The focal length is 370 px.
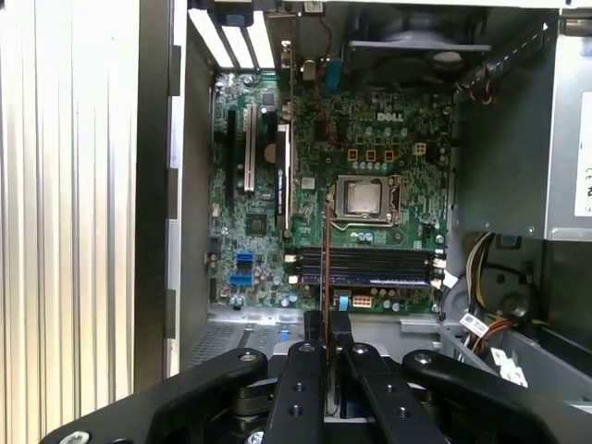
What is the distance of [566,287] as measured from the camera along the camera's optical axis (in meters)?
0.348

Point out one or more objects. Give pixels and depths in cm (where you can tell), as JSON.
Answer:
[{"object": "loose cables", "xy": [482, 325]}, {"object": "silver processor", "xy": [363, 196], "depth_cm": 37.3}]

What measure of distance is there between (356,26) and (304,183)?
0.554ft

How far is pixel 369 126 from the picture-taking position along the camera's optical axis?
374 mm

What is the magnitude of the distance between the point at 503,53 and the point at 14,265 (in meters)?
0.531

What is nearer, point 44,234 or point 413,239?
point 413,239

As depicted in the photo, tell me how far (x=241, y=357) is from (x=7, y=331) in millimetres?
441

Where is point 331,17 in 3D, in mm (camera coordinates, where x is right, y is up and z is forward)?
(23, 139, 242)

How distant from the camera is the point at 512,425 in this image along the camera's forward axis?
3.51 inches

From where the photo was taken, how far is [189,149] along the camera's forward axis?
0.316 metres

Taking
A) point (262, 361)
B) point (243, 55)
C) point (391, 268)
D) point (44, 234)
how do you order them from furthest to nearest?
point (44, 234) → point (391, 268) → point (243, 55) → point (262, 361)

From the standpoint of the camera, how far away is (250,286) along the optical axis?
385 mm

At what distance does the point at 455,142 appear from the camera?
380mm

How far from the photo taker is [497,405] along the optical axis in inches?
3.64

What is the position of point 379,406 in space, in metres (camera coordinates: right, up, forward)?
(0.020, -0.043, 0.086)

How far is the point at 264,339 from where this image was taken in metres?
0.350

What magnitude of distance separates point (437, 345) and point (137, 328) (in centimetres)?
30.0

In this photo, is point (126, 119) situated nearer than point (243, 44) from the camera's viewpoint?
No
